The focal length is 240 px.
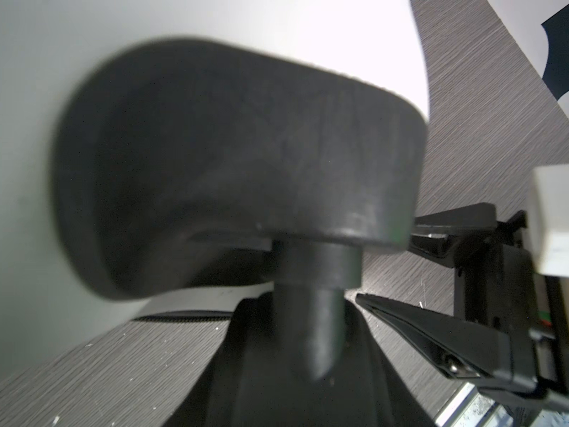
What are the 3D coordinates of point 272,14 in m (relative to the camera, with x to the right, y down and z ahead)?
(-0.002, -0.035, 0.043)

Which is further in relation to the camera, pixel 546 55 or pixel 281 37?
pixel 546 55

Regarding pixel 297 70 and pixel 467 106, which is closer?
pixel 297 70

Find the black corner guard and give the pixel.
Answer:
(221, 166)

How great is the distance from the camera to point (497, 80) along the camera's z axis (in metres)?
0.327

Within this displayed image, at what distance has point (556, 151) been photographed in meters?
0.329

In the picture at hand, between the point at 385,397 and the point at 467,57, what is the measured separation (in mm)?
436

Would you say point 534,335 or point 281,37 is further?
point 534,335

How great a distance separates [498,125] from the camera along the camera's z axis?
1.048 feet

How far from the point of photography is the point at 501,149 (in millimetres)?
317

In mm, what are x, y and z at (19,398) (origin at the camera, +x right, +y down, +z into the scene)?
(-233, 152, 227)

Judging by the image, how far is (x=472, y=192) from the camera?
304 mm

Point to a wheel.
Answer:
(314,314)

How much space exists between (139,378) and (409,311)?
0.251 m

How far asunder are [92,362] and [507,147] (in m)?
0.543

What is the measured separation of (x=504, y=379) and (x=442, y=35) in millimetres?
393

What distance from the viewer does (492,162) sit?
31.2 cm

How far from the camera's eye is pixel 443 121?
1.013ft

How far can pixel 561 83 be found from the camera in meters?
0.363
